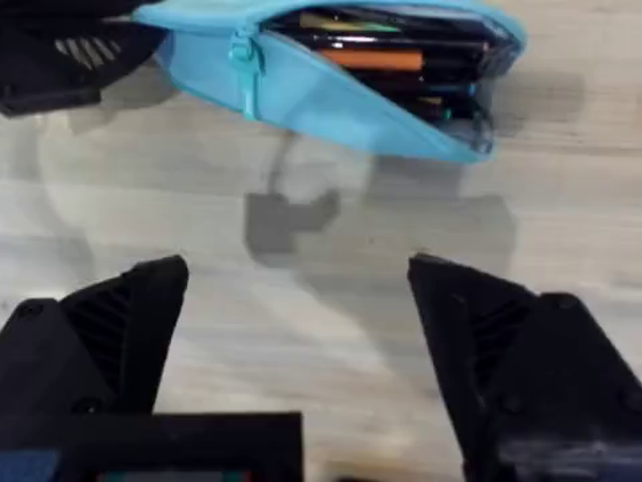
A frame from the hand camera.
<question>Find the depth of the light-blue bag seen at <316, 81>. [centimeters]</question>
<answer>27.0 centimeters.</answer>
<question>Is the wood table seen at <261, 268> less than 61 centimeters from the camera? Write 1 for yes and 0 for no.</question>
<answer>1</answer>
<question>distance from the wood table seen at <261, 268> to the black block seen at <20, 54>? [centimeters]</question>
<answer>21.1 centimeters.</answer>
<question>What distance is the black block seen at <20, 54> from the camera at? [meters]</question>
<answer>0.236 meters.</answer>
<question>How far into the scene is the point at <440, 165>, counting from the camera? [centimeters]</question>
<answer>35.0 centimeters.</answer>
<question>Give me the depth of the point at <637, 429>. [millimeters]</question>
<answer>92 millimeters.</answer>
